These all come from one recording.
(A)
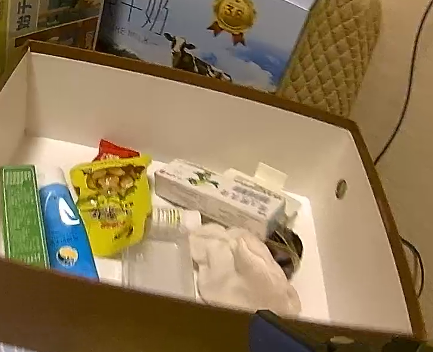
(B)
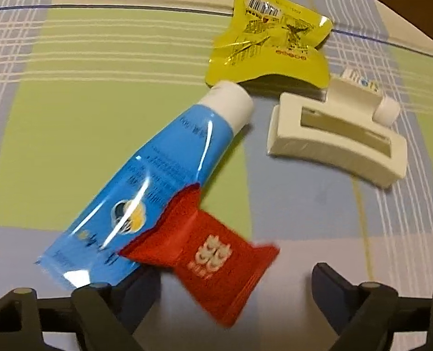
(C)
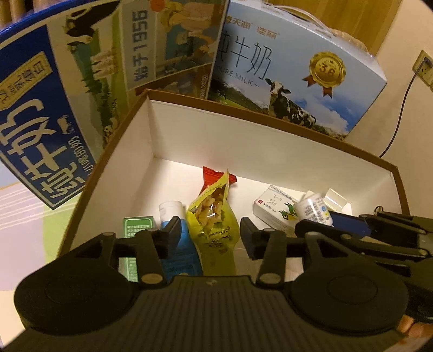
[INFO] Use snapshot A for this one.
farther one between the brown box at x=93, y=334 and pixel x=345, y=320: pixel x=345, y=320
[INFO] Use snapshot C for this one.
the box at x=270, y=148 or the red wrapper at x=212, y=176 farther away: red wrapper
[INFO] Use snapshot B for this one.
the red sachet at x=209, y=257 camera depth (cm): 14.8
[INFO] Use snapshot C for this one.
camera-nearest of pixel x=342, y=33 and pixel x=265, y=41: pixel x=265, y=41
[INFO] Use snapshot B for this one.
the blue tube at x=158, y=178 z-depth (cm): 17.1
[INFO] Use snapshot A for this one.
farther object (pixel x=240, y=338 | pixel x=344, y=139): pixel x=344, y=139
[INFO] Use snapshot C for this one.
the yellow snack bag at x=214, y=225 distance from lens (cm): 22.0
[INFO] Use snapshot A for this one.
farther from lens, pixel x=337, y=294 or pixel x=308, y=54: pixel x=308, y=54
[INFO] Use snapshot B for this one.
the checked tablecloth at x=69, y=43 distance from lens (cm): 21.6
